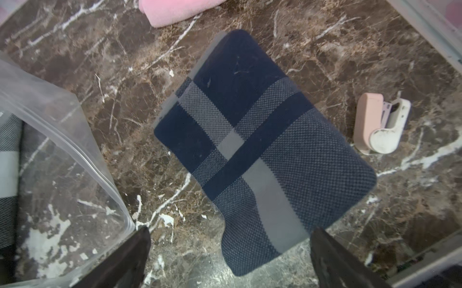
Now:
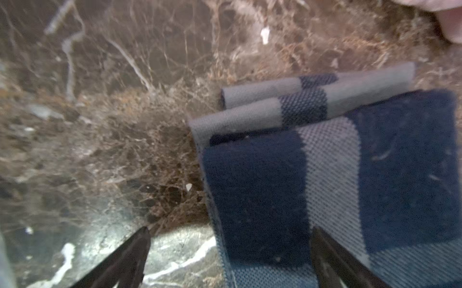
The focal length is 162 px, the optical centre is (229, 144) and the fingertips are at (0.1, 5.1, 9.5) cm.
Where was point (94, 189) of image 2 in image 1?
[138, 170]
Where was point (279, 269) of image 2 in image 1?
[204, 160]
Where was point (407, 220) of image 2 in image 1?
[240, 99]
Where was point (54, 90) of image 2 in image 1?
[117, 144]
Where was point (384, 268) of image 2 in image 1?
[242, 128]
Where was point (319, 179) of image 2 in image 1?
[193, 111]
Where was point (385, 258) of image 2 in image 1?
[242, 123]
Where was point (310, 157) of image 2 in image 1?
[182, 105]
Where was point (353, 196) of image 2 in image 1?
[213, 107]
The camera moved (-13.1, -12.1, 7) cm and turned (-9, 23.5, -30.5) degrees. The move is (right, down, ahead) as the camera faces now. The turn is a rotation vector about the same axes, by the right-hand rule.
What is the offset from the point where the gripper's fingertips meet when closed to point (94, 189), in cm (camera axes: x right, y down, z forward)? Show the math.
In image 1: (138, 170)
Lens distortion: small
Without the rotation = (138, 170) rotated by (9, -23.5, 30.5) degrees = (23, 55)
Shift in y = 55 − 189 = -134 px
Pixels from centre = 55 − 144 = -89 px
Depth = (focal length × move down − pixels from centre × move ahead) / shift = (162 × (-12.1) − (-89) × 7) / (-134) = (-1960.2 − (-623)) / (-134) = -1337.2 / (-134) = 10.0 cm
Right of the camera ≈ -8.3 cm
Down from the camera ≈ 2.6 cm
From the fingertips = (right, down, depth) − fingertips = (-8.3, 2.6, 10.0) − (0.1, 5.1, 9.5) = (-8.4, -2.5, 0.5) cm
Would the fingertips close on that exact spot? no
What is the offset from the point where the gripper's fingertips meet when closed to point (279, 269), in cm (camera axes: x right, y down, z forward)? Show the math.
In image 1: (204, 160)
Lens distortion: small
Without the rotation = (204, 160) rotated by (9, -23.5, 30.5) degrees = (131, 99)
Shift in y = 99 − 269 = -170 px
Pixels from centre = 99 − 144 = -45 px
Depth = (focal length × move down − pixels from centre × move ahead) / shift = (162 × (-12.1) − (-45) × 7) / (-170) = (-1960.2 − (-315)) / (-170) = -1645.2 / (-170) = 9.7 cm
Right of the camera ≈ 3.0 cm
Down from the camera ≈ 7.0 cm
From the fingertips = (right, down, depth) − fingertips = (3.0, 7.0, 9.7) − (0.1, 5.1, 9.5) = (2.9, 1.9, 0.2) cm
Would the fingertips close on that exact spot? maybe
